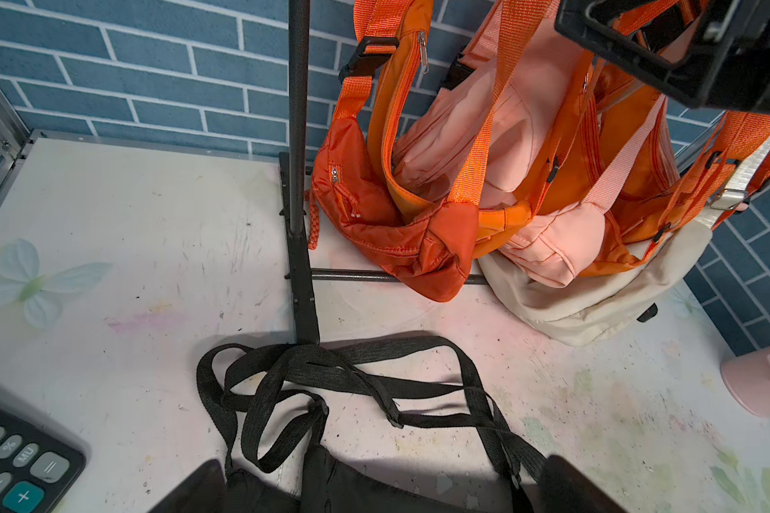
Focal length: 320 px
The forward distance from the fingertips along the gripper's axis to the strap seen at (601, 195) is 25.5 cm.
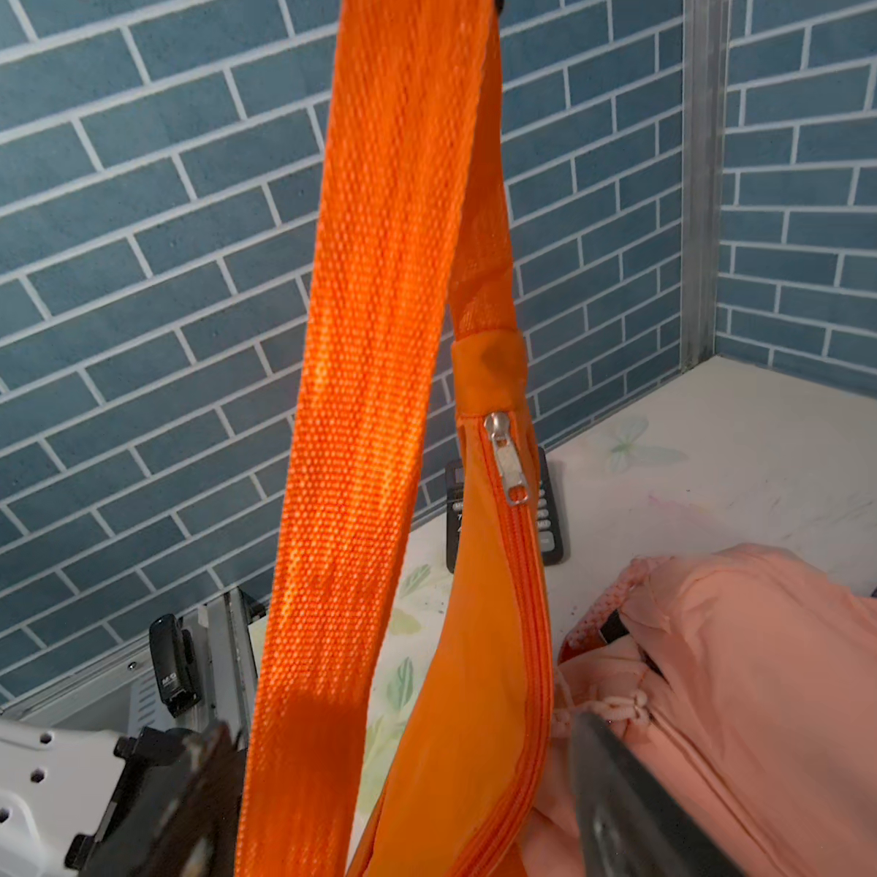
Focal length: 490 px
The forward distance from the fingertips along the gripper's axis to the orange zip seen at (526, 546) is 7.8 cm.
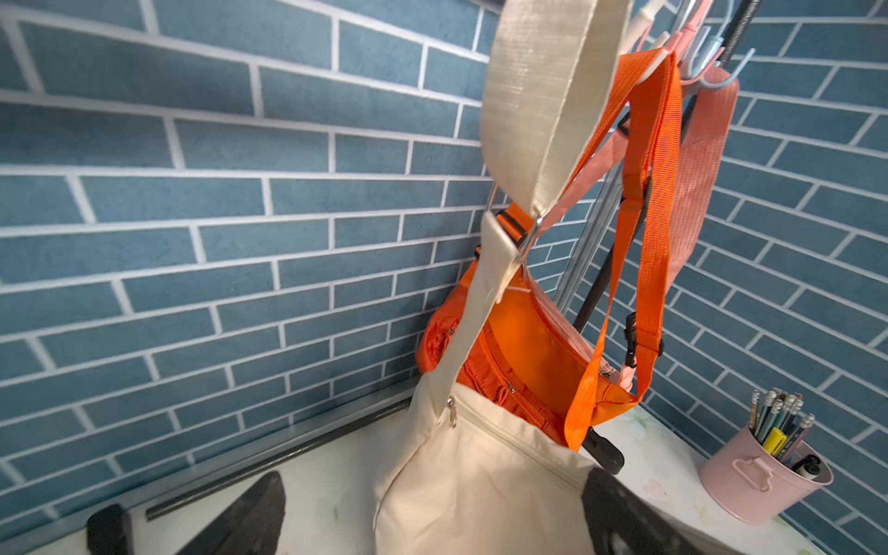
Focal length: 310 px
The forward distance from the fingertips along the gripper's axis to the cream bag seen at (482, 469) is 12.7 cm.
